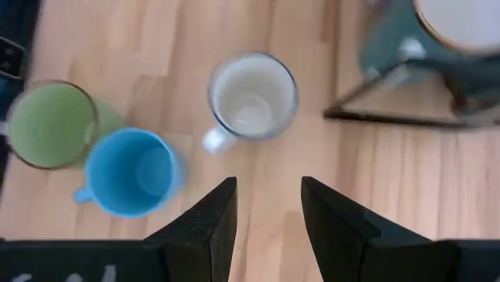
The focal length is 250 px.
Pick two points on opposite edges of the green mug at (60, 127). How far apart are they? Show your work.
Actual span: about 9.0 cm
Edges: (24, 91), (87, 154)
Span in pixels = sqrt((87 - 24)^2 + (154 - 91)^2) = 89 px
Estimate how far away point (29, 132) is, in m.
0.25
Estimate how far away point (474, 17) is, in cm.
20.3
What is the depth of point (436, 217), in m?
0.34
